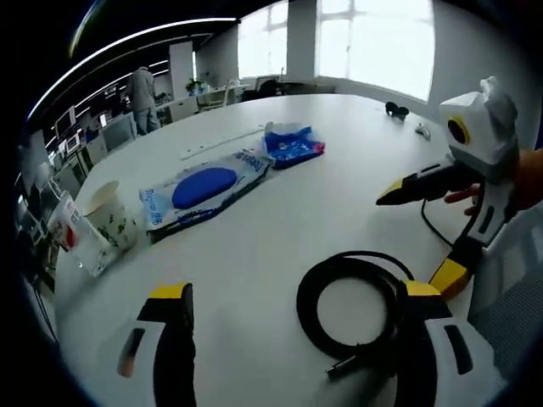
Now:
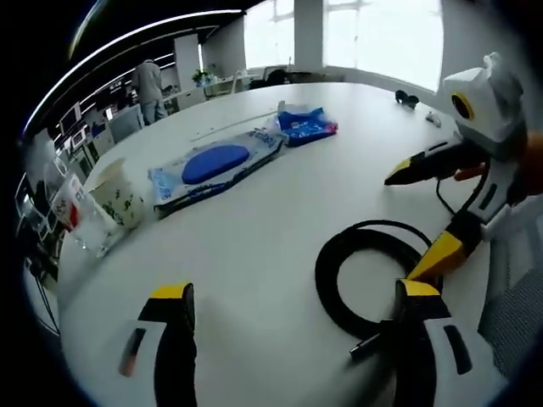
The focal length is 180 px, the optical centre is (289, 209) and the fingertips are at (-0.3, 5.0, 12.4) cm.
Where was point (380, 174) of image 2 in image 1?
[370, 194]
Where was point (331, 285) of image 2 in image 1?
[312, 312]
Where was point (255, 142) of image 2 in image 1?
[243, 166]
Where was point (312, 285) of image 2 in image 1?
[295, 310]
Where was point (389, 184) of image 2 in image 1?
[380, 204]
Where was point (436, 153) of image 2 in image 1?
[428, 175]
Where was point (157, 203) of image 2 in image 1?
[149, 229]
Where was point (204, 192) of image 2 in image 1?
[193, 219]
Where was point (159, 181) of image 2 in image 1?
[150, 205]
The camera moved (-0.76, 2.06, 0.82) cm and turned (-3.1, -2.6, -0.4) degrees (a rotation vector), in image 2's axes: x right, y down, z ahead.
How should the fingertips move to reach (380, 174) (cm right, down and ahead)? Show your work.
In image 1: (370, 194)
Lens distortion: too large to triangulate
Estimated depth ≈ 23.5 cm
Right of the camera ≈ 13.3 cm
Down from the camera ≈ -5.1 cm
Offset = (right, down, depth) - fingertips = (13.3, -5.1, 23.5) - (-0.3, 5.0, 12.4) = (13.6, -10.1, 11.1) cm
Would closing now pinch that exact spot? no
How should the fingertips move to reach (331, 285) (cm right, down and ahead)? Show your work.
In image 1: (312, 312)
Lens distortion: too large to triangulate
Estimated depth ≈ 12.7 cm
Right of the camera ≈ 3.2 cm
Down from the camera ≈ 5.9 cm
Offset = (right, down, depth) - fingertips = (3.2, 5.9, 12.7) - (-0.3, 5.0, 12.4) = (3.5, 0.9, 0.3) cm
Would closing now pinch that exact spot? maybe
